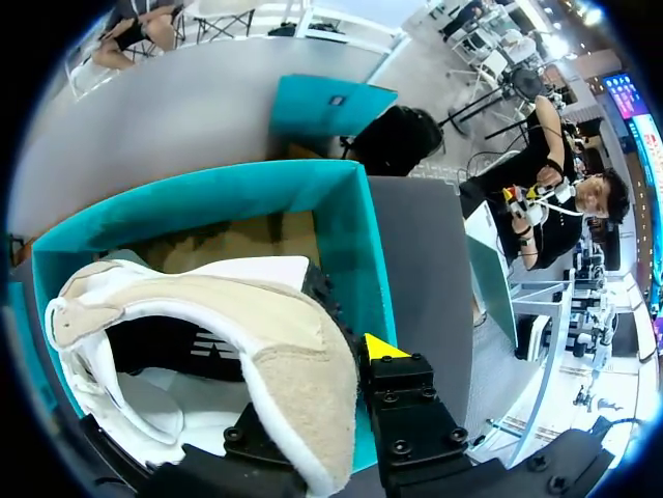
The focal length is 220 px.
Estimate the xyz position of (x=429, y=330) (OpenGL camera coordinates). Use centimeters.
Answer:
(15.1, -13.7, -36.2)

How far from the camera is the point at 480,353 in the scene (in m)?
1.581

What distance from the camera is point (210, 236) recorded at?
22.8cm

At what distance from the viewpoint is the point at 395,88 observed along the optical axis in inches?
56.01

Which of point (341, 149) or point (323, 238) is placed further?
point (341, 149)

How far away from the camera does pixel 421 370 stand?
0.078 m

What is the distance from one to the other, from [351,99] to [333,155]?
50.3cm

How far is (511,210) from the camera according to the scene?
687 mm

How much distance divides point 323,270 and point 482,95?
11.483ft

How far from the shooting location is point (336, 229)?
0.220 meters

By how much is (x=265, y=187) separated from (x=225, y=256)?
11.7cm

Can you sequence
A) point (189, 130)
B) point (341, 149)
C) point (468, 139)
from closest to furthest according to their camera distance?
point (189, 130)
point (341, 149)
point (468, 139)

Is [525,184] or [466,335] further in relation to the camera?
[525,184]

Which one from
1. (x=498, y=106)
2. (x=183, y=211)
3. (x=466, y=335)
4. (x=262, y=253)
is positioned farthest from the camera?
(x=498, y=106)

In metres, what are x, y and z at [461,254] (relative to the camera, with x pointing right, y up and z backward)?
(0.238, 0.001, -0.409)

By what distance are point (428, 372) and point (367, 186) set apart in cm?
13.5

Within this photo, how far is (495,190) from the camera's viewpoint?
74.2 cm

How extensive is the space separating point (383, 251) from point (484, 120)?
2.955 meters

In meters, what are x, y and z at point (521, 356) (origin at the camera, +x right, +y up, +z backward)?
(2.135, -1.234, -1.804)

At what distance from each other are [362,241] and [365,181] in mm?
48

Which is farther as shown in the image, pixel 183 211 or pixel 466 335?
pixel 466 335

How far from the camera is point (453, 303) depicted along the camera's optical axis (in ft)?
1.287

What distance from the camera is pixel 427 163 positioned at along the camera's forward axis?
57.24 inches
